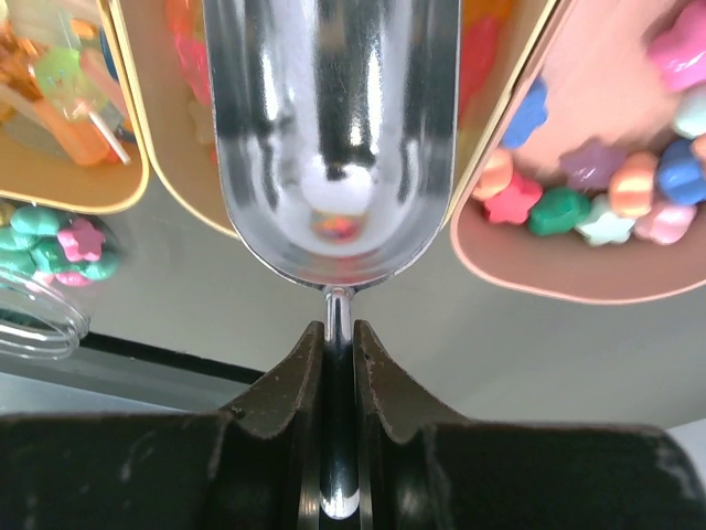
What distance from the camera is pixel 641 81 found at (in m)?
0.140

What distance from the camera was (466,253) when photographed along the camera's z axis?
6.41 inches

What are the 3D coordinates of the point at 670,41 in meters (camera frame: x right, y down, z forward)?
(0.091, -0.065, 0.123)

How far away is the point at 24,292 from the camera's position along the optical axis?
259mm

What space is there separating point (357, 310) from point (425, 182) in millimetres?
182

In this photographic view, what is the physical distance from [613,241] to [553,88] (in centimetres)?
7.3

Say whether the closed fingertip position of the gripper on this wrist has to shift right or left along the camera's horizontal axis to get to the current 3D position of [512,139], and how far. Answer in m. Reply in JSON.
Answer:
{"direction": "right", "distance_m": 0.058}

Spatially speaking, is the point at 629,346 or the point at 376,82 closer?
the point at 376,82

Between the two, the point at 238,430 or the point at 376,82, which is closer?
the point at 238,430

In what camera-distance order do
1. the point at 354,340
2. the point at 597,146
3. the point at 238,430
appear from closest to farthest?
the point at 238,430 → the point at 354,340 → the point at 597,146

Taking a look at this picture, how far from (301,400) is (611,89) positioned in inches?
5.65

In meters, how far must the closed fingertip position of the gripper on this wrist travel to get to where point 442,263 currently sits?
0.106

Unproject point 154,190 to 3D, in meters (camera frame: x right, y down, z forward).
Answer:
(-0.101, -0.040, 0.219)

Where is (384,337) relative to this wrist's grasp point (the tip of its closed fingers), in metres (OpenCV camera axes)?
(0.027, 0.030, 0.165)

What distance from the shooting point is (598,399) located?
1.173 feet

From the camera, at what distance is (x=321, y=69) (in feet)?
0.331

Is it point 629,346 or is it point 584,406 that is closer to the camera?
point 629,346

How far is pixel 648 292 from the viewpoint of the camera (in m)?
0.168

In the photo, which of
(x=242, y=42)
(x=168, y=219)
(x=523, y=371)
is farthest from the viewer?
(x=523, y=371)

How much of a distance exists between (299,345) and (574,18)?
12.7cm

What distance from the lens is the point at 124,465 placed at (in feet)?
0.102

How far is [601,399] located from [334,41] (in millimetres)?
371

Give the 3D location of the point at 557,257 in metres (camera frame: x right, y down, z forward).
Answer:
(0.087, -0.005, 0.183)

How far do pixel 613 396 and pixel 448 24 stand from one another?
354 millimetres

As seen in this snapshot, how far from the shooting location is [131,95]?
125 millimetres

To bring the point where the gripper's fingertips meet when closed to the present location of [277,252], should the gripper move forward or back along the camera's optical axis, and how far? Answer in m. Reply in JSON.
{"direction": "back", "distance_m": 0.031}

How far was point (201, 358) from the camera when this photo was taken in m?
0.392
